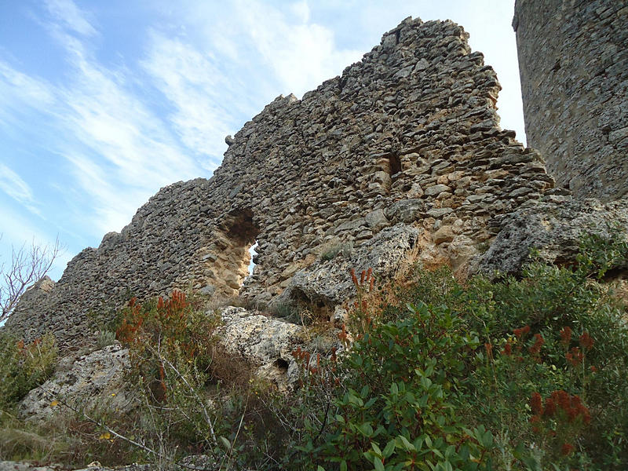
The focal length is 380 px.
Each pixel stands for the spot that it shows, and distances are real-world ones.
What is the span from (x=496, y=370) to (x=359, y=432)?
2.48 feet

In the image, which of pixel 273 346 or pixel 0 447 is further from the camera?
pixel 273 346

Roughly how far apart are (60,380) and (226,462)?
10.6 ft

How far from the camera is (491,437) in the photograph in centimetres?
128

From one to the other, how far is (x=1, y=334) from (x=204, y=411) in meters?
5.46

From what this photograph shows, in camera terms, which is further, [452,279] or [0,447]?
[452,279]

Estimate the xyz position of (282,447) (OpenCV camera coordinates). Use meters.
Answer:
(-0.18, 1.18, 2.10)

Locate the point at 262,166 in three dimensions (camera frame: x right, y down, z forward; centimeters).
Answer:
(-107, -144, 782)

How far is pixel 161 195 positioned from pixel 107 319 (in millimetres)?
4481

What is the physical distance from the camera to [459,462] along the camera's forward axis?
4.39 ft

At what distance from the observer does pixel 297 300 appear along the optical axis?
4695 millimetres

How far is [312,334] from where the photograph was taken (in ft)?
12.6

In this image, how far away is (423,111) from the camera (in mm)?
5590

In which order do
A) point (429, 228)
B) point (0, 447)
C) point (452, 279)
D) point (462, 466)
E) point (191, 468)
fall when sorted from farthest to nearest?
point (429, 228) → point (452, 279) → point (0, 447) → point (191, 468) → point (462, 466)

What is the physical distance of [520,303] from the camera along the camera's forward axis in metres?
2.46

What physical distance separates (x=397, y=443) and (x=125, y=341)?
3655 millimetres

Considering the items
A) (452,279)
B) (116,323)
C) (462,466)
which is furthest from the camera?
(116,323)

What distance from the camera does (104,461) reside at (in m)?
2.40

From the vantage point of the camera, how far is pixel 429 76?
5.80 m

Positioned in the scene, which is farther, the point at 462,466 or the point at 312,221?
the point at 312,221

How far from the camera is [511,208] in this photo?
13.4ft

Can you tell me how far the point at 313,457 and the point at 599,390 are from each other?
1356 mm

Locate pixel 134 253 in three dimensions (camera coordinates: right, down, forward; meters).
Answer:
(-4.62, 0.46, 9.72)
